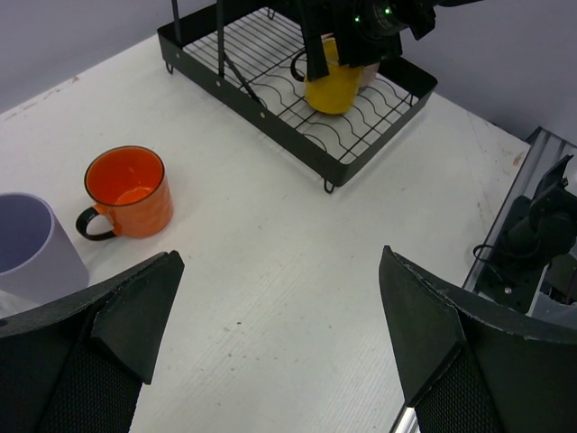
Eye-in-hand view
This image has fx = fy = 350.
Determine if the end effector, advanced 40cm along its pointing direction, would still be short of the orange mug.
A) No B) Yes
A
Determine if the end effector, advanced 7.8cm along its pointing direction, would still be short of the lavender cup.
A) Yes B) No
A
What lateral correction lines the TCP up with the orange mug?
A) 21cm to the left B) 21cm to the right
A
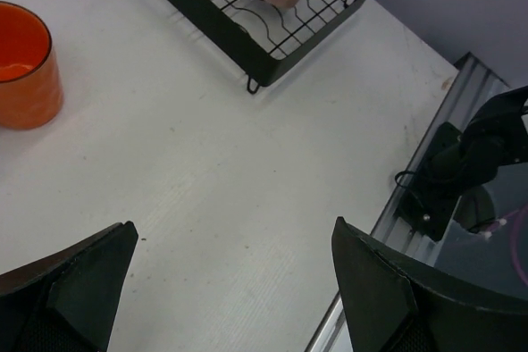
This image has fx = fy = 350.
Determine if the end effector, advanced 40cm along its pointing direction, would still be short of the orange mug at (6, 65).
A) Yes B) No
B
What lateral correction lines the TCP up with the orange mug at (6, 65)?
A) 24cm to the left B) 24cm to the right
A
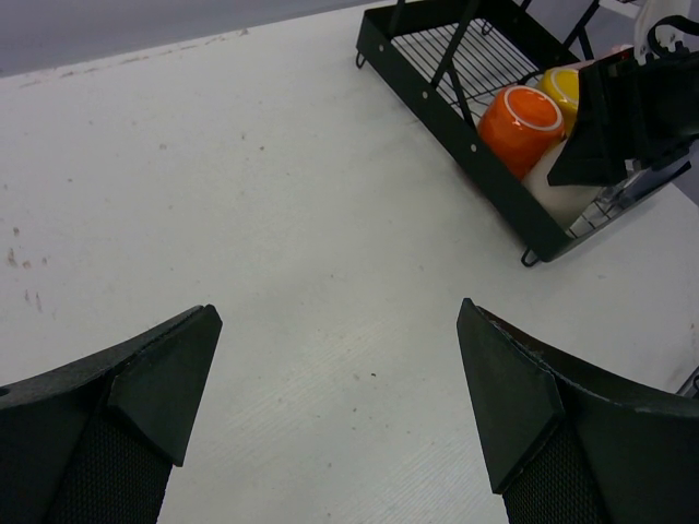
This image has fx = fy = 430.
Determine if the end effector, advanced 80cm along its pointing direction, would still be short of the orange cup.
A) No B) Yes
A
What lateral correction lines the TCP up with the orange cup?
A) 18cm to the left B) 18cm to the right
B
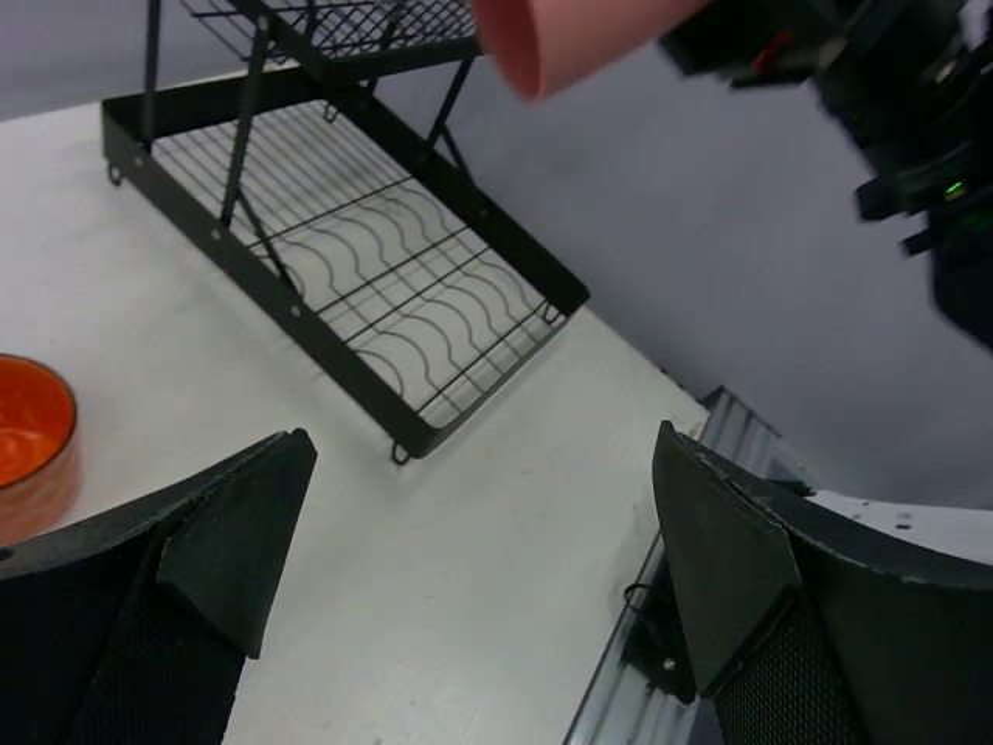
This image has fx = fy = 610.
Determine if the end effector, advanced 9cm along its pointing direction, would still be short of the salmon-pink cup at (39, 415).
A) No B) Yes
B
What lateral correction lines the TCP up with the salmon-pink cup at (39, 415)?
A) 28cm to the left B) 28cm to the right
A
